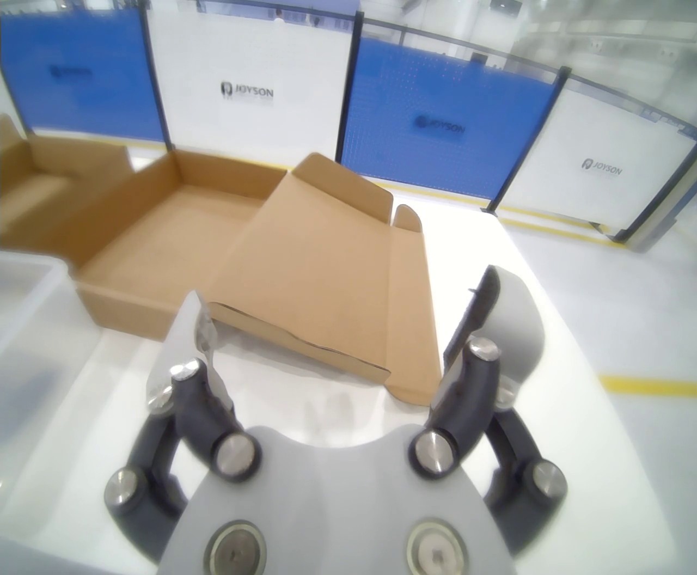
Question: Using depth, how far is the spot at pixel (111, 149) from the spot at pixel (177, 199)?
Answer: Roughly 0.139 metres.

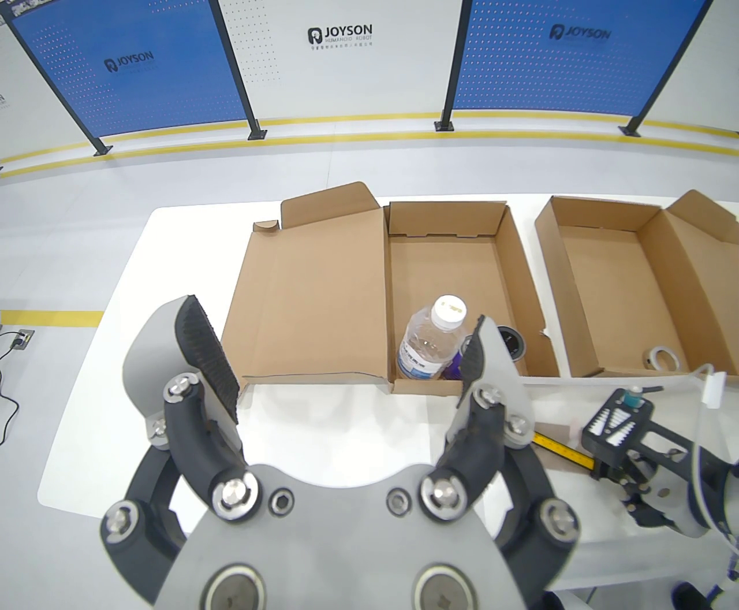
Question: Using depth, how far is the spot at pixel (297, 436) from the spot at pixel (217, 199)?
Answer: Roughly 1.924 metres.

